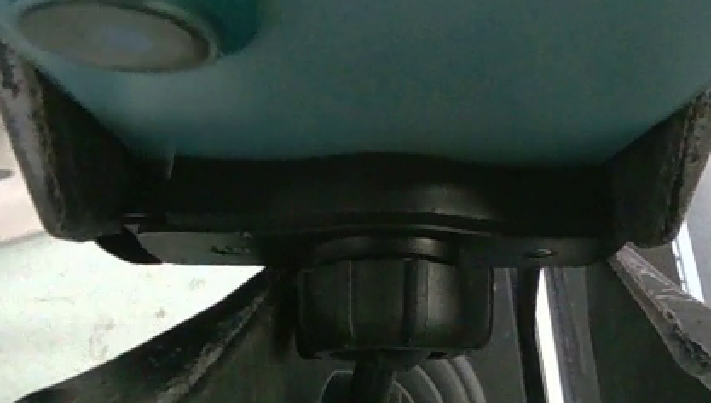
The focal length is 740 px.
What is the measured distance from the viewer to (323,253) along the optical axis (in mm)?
110

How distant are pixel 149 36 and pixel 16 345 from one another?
28.4cm

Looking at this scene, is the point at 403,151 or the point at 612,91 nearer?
the point at 612,91

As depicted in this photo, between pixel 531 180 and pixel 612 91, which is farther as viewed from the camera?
pixel 531 180

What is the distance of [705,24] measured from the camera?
6.4 centimetres

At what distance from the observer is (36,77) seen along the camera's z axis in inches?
3.27

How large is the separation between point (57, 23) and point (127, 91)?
0.071 ft

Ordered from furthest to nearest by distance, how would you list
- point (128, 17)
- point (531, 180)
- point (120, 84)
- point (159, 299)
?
point (159, 299) → point (531, 180) → point (120, 84) → point (128, 17)

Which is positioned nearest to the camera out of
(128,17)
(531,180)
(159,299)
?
(128,17)

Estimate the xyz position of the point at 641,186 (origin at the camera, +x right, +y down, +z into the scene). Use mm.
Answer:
(39, -2, 96)

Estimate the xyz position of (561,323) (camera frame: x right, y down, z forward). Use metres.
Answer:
(0.090, 0.053, 0.313)

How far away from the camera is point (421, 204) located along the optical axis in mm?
101

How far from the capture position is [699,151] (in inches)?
3.47

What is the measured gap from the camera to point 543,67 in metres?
0.075

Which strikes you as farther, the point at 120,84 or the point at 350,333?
the point at 350,333

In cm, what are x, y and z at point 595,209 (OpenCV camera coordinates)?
(3.6, 0.1, 10.6)

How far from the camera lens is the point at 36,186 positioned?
0.092 m

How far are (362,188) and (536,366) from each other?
0.231 meters

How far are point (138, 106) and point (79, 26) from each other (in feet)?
0.086

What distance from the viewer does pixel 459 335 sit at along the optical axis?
0.355 ft

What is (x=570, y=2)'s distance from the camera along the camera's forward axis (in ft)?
0.205

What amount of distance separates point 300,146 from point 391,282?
0.023 meters

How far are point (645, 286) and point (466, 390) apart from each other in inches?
8.23
